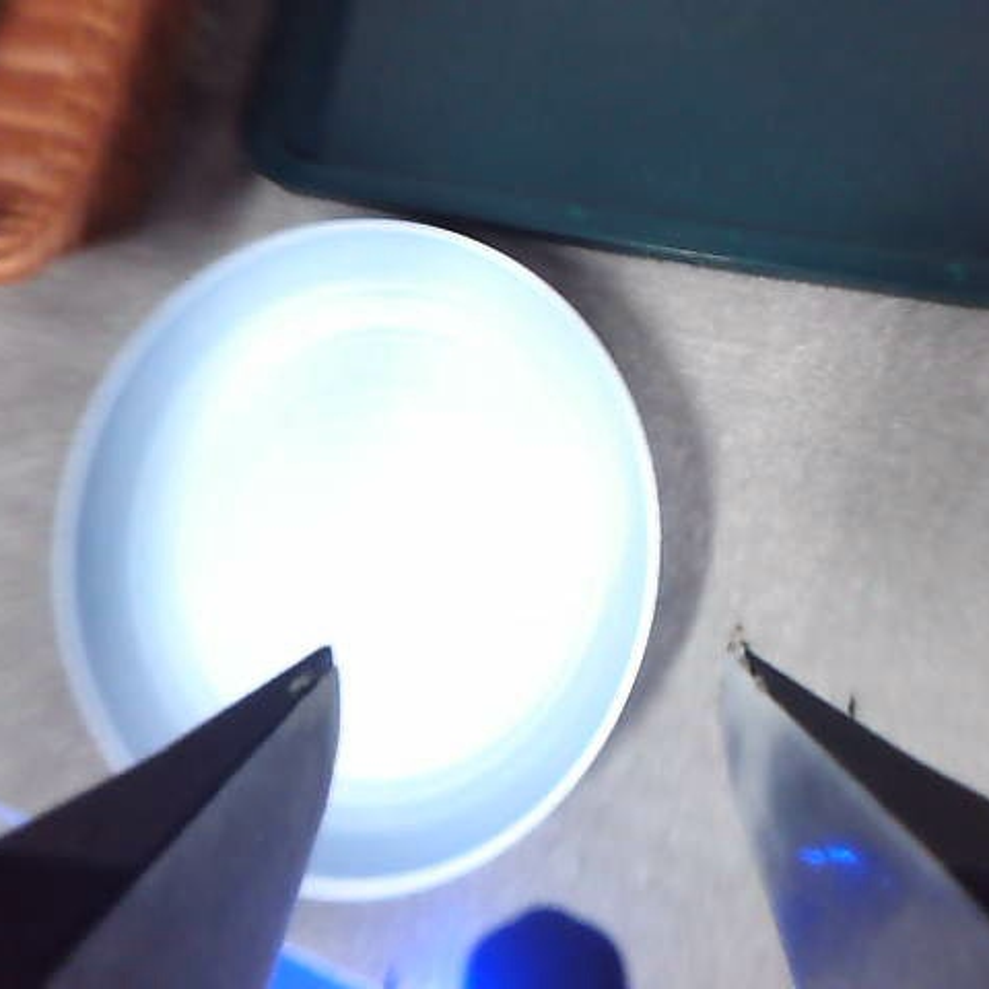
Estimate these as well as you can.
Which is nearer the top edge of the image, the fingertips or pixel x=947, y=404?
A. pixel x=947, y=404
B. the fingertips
A.
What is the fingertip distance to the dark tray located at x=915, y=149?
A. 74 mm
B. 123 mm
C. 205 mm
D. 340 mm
C.
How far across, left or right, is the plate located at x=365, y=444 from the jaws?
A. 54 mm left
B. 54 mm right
A.
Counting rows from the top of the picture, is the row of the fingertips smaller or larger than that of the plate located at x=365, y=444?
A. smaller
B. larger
B.
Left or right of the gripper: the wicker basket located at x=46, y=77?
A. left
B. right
A.
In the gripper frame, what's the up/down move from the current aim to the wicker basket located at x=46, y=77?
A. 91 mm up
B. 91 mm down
A.
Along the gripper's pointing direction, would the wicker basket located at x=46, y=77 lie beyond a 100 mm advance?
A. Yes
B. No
A.
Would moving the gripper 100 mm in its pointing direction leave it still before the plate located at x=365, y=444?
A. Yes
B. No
A.
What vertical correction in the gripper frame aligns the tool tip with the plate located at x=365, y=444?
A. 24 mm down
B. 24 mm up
A.
